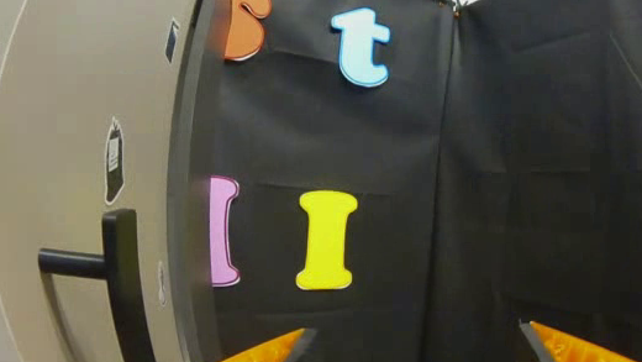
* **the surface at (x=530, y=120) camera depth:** 804 mm.
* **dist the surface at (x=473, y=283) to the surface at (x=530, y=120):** 512 mm.
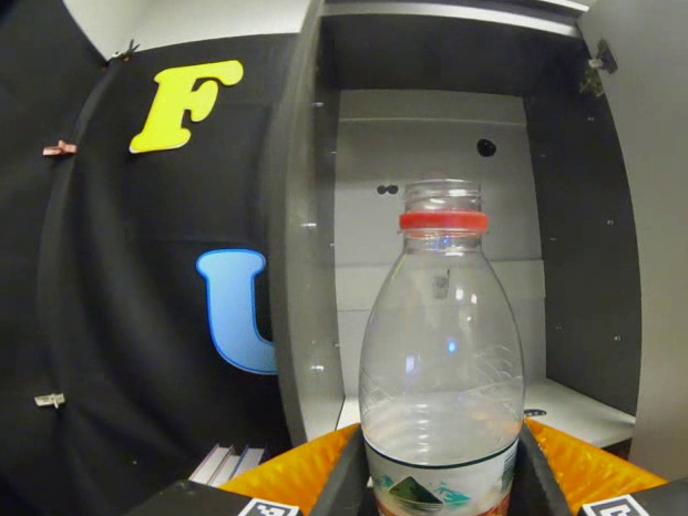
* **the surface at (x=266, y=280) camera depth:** 715 mm.
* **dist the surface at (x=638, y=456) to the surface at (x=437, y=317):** 377 mm.
